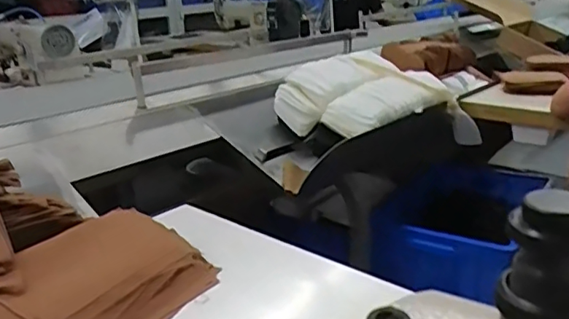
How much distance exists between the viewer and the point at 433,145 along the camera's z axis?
5.041 ft

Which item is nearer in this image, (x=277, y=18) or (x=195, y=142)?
(x=195, y=142)

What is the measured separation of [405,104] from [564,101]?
0.320 meters

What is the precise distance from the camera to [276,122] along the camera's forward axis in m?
1.251

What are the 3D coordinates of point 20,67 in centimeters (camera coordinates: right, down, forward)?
(-84.3, -29.5, 177.5)

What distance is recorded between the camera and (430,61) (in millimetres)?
1460

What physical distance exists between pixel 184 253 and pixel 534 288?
0.511m

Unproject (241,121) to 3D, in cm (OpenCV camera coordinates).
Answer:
(-9.0, -7.9, 117.4)

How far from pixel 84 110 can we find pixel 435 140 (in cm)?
93.1

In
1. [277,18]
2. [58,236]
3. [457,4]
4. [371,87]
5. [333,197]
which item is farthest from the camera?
[277,18]

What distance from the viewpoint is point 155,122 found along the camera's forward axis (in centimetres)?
114.5

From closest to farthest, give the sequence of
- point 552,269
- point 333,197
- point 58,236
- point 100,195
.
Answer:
point 552,269, point 58,236, point 100,195, point 333,197

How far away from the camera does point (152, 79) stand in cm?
118.0

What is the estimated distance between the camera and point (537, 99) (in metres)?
1.437

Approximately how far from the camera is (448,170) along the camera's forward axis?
1600 millimetres

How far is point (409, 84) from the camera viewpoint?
3.981 feet

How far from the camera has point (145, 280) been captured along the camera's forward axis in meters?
0.549

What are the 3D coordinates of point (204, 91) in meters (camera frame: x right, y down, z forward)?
(-0.198, -0.169, 1.377)

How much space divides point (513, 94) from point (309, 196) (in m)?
0.586

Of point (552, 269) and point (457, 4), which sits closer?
point (552, 269)

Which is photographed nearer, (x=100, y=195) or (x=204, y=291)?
(x=204, y=291)

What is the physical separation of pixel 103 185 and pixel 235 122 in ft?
0.979

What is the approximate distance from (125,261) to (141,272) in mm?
19
